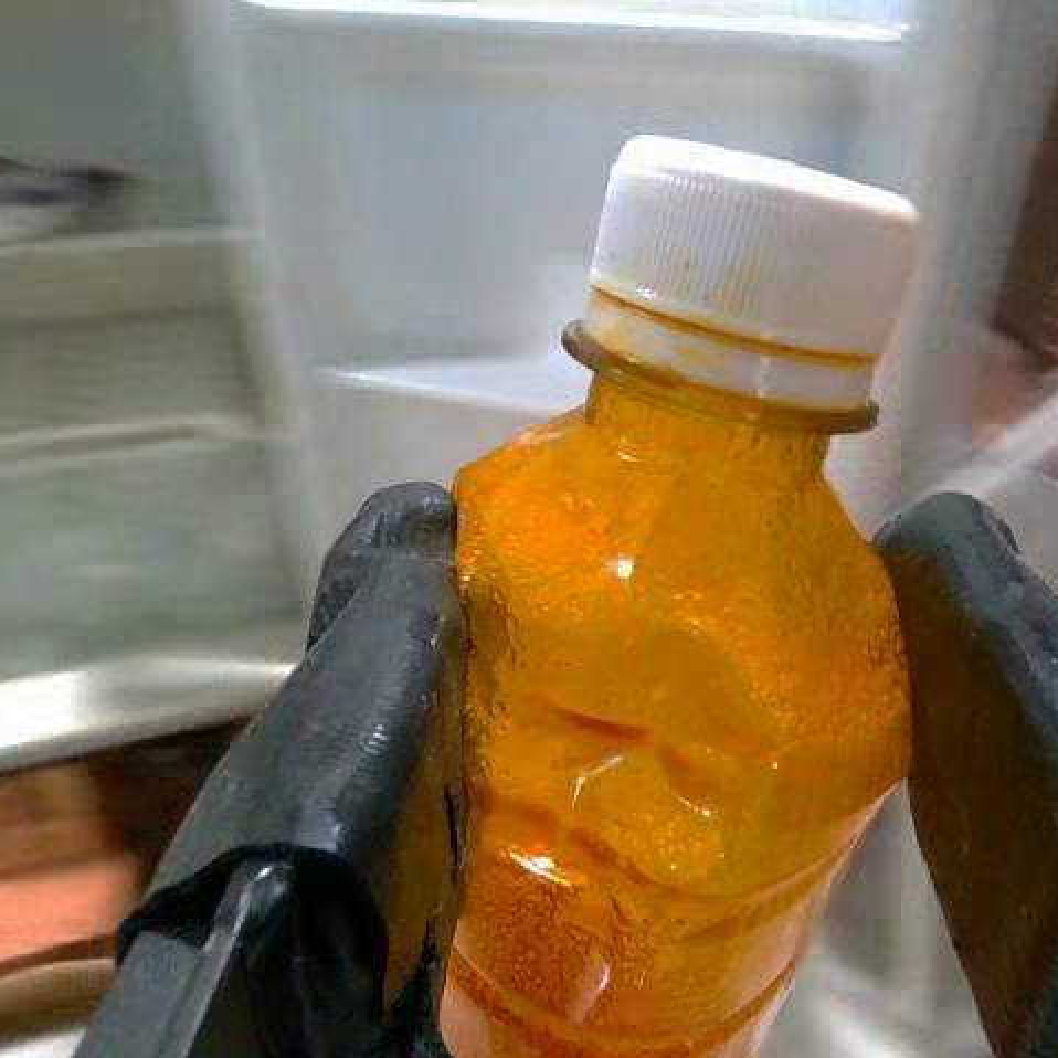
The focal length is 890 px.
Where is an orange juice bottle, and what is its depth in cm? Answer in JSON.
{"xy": [674, 705], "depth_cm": 7.7}
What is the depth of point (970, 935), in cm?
7.6
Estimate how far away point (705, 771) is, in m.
0.08
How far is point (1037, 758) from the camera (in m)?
0.07
